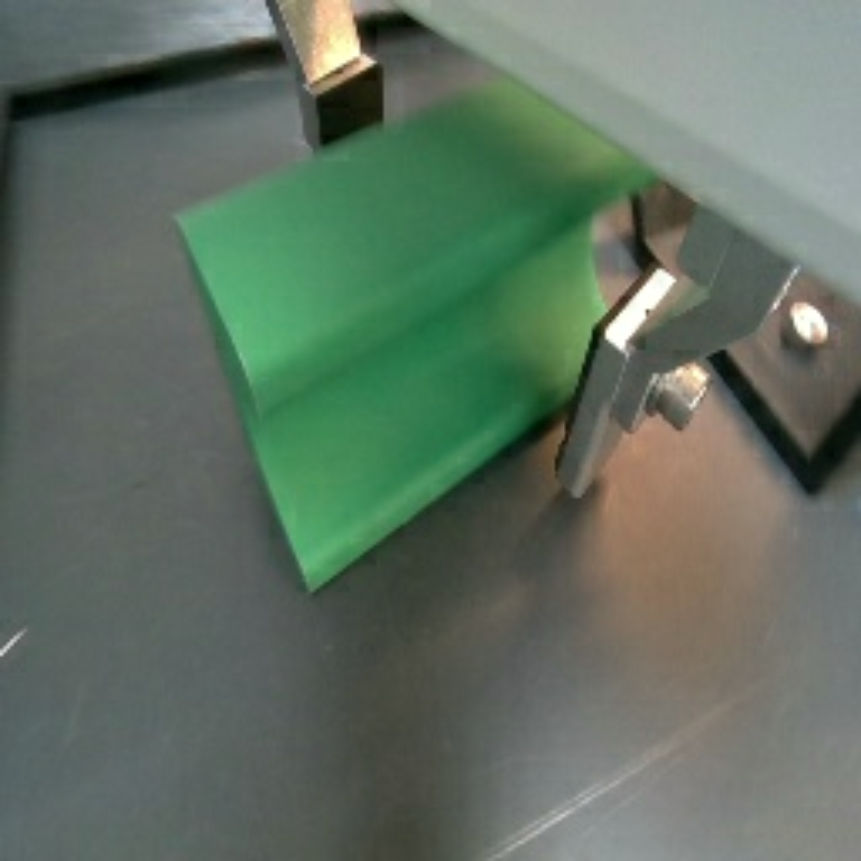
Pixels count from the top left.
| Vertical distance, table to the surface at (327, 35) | 4.0 centimetres. |
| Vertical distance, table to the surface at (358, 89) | 3.1 centimetres. |
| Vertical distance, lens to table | 11.5 centimetres. |
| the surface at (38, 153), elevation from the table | 0.0 centimetres. |
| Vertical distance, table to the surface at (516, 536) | 0.0 centimetres. |
